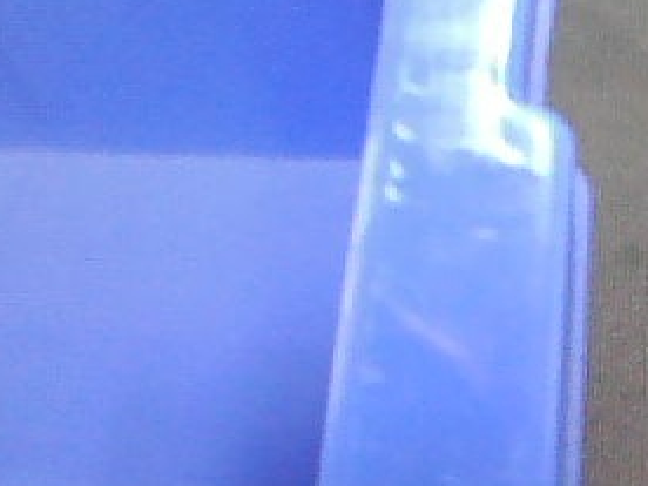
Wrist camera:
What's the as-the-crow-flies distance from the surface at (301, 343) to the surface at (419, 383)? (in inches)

7.8 in.

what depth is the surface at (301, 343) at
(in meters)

0.301 m.

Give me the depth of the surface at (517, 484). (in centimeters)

9.9 cm.

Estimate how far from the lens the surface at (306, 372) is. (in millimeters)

298 mm.

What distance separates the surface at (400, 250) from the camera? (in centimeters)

10.9 cm.

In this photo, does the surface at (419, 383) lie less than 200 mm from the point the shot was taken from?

Yes.

